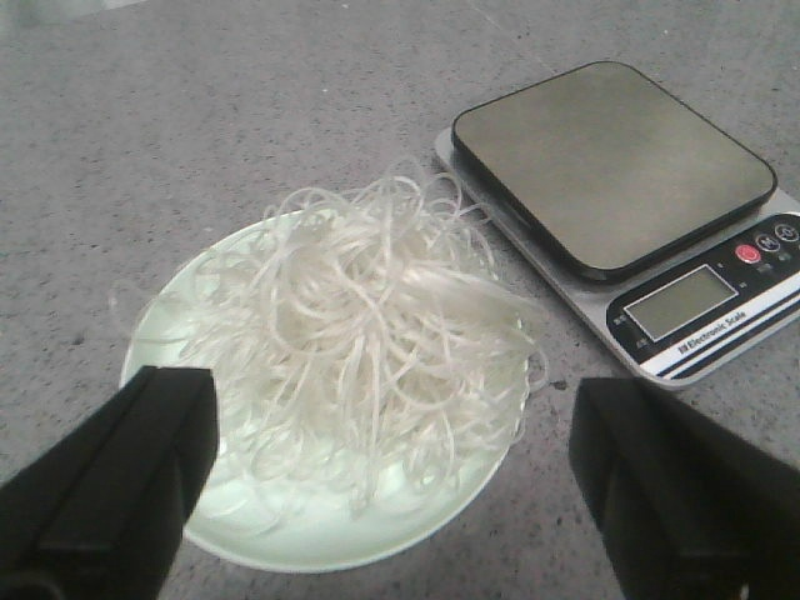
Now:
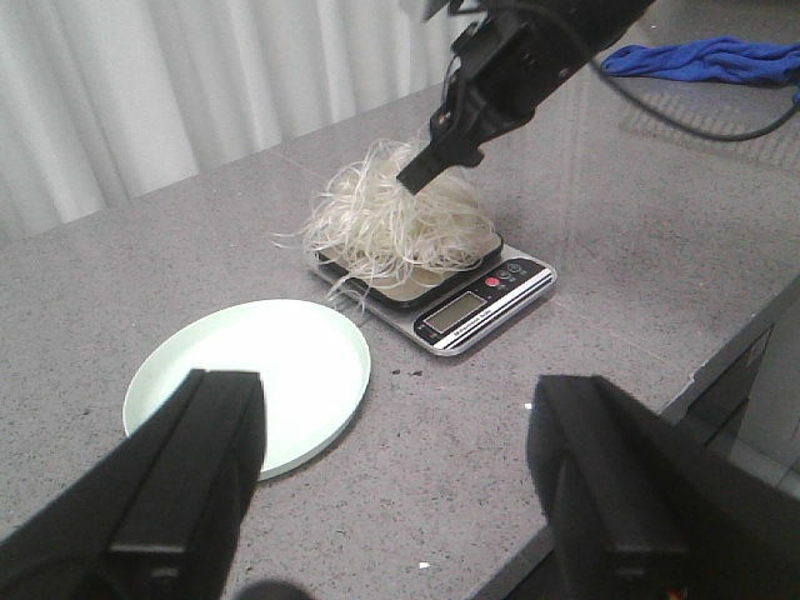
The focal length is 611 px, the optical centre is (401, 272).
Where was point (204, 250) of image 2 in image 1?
[284, 91]
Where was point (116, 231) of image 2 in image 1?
[170, 36]
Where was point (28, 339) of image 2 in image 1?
[24, 188]
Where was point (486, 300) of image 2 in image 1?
[738, 291]
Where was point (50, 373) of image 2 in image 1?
[43, 254]
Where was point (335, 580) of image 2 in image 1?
out of view
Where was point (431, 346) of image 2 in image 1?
[637, 366]
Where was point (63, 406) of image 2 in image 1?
[49, 319]
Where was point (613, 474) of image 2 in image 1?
on the gripper
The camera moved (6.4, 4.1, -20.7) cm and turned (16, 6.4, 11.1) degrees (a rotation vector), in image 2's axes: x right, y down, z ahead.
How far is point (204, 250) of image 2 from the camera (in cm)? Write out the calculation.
Same point in image 1: (284, 91)
Lens distortion: small
Without the rotation = (284, 91) rotated by (-16, -6.4, -11.1) degrees = (201, 295)
Parallax in y = 295 - 250 = 45 px
Pixels from centre = 295 - 272 = 23 px
Depth = (focal length * move down - pixels from centre * move ahead) / parallax = (611 * 4.1 - 23 * (-20.7)) / 45 = (2505.1 - (-476.1)) / 45 = 2981.2 / 45 = 66.2 cm
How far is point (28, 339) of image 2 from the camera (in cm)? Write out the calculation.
Same point in image 1: (24, 188)
Lens distortion: small
Without the rotation = (24, 188) rotated by (-16, -6.4, -11.1) degrees = (-79, 448)
Parallax in y = 448 - 339 = 109 px
Pixels from centre = 448 - 272 = 176 px
Depth = (focal length * move down - pixels from centre * move ahead) / parallax = (611 * 4.1 - 176 * (-20.7)) / 109 = (2505.1 - (-3643.2)) / 109 = 6148.3 / 109 = 56.4 cm
